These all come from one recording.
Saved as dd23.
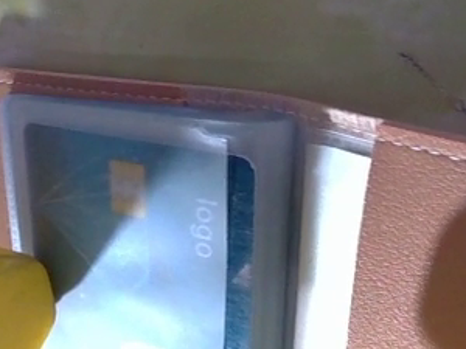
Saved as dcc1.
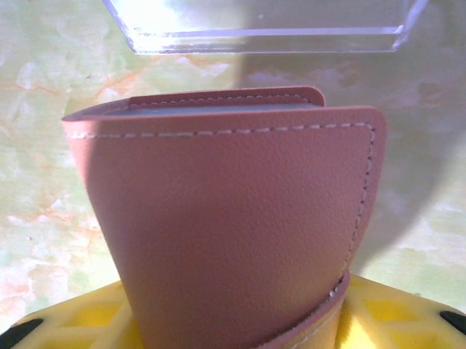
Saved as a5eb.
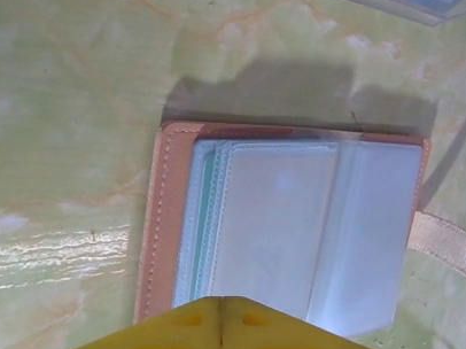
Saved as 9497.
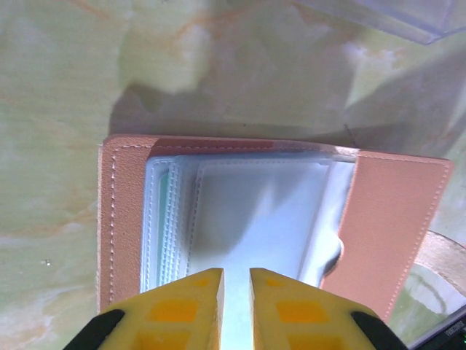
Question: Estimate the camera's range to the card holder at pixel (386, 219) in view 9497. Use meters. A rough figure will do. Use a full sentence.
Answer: The distance from the camera to the card holder at pixel (386, 219) in view 9497 comes out to 0.14 m.

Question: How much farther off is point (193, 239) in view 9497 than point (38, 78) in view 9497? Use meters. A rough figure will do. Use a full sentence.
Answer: Measured from the camera, point (193, 239) in view 9497 sits behind point (38, 78) in view 9497 by 0.02 m.

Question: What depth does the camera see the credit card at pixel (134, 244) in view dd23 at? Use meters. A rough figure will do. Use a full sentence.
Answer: The depth at the credit card at pixel (134, 244) in view dd23 is 0.12 m.

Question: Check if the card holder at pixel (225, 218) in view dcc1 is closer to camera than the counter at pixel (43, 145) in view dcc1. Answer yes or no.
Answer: yes

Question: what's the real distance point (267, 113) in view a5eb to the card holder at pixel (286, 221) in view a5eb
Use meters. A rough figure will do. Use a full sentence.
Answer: Measured point to point, point (267, 113) in view a5eb and the card holder at pixel (286, 221) in view a5eb are 0.04 m apart.

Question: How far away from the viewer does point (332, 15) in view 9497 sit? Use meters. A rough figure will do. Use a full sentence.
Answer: The estimated depth of point (332, 15) in view 9497 from the camera is 0.10 m.

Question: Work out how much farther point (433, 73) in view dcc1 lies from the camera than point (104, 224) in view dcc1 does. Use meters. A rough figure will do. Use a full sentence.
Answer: Depth-wise, point (433, 73) in view dcc1 exceeds point (104, 224) in view dcc1 by 0.05 m.

